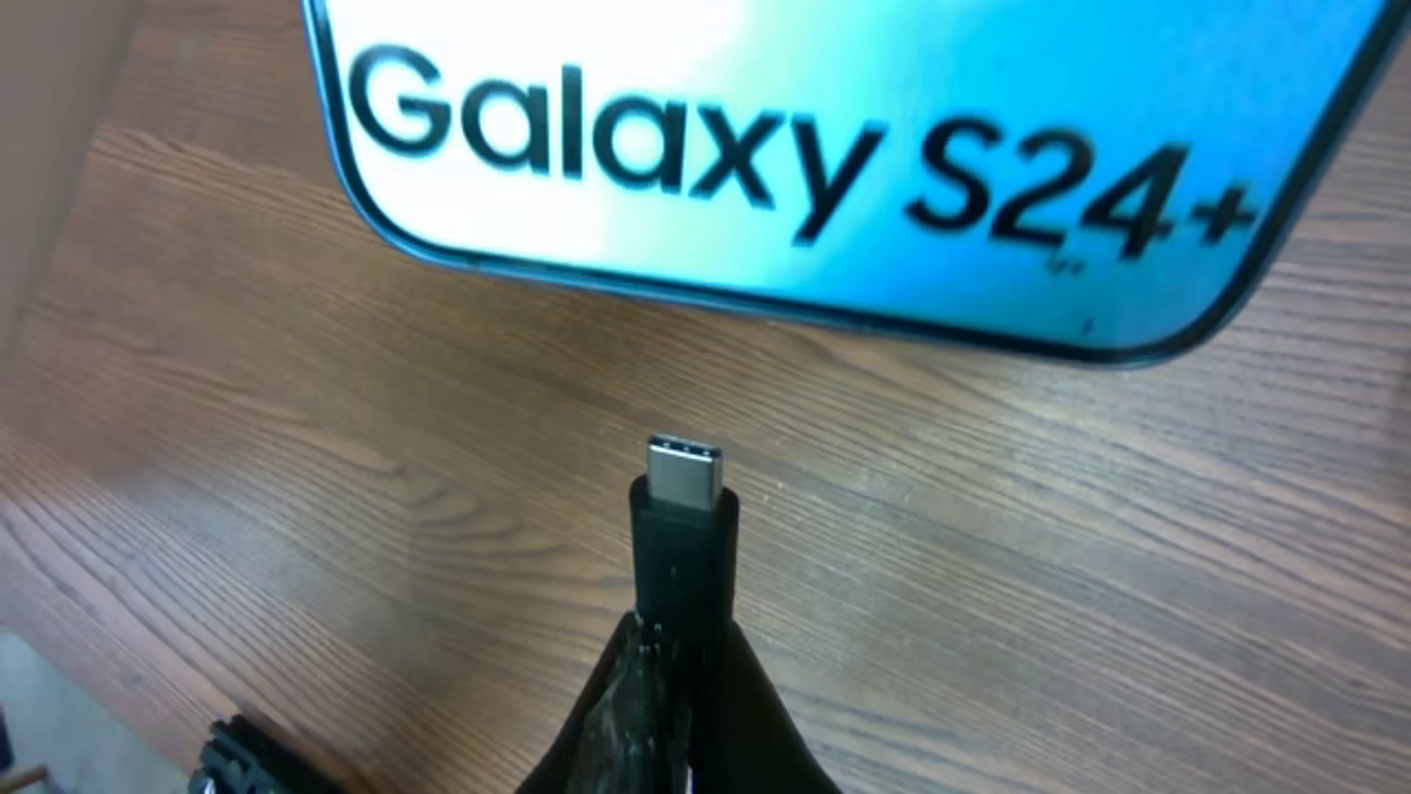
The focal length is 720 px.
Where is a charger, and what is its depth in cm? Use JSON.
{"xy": [686, 473], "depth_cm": 8.2}
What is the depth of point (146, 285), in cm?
58.9
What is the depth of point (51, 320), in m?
0.628
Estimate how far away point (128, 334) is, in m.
0.589
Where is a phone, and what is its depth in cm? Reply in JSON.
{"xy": [728, 91], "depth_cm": 5.2}
